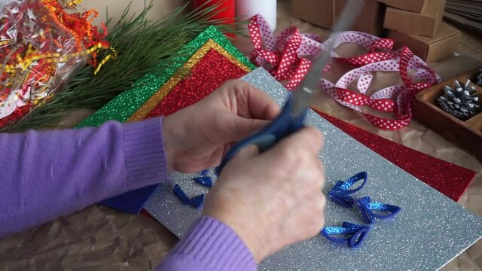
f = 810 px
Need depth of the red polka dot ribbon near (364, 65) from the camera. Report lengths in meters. about 1.223 metres
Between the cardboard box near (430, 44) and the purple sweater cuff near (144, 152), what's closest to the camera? the purple sweater cuff
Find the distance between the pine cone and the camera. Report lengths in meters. about 1.107 metres
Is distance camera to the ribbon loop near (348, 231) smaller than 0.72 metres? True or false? false
